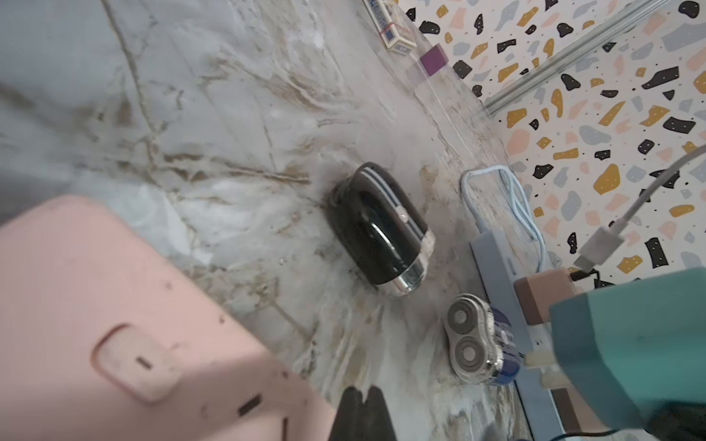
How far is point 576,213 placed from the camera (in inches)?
27.67

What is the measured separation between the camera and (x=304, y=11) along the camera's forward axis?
25.9cm

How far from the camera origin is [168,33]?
153 millimetres

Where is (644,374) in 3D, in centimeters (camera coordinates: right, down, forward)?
(8.3, 4.1, 9.1)

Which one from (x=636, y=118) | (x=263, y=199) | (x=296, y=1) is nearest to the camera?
(x=263, y=199)

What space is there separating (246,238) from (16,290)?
80 mm

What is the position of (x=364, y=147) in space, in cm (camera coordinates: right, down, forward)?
(0.9, -5.2, 25.1)

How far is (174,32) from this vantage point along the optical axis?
0.155 m

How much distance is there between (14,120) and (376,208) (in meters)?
0.138

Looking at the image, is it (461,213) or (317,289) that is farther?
(461,213)

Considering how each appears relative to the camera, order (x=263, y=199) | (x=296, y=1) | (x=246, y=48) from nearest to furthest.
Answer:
(x=263, y=199), (x=246, y=48), (x=296, y=1)

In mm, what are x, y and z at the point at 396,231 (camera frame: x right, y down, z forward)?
(24, 6, 181)

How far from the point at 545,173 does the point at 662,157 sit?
20.4 centimetres

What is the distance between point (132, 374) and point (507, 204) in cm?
58.3

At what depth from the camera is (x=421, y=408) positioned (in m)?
0.187

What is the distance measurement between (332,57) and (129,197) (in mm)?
199

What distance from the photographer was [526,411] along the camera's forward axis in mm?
289

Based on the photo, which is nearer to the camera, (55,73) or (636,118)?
(55,73)

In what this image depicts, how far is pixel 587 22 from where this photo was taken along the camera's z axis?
68.5 centimetres

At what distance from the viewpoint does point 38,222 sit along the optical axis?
72 mm

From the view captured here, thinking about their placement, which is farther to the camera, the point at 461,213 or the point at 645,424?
the point at 461,213

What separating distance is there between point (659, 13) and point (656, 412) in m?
0.895

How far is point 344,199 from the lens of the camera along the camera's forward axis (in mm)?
175
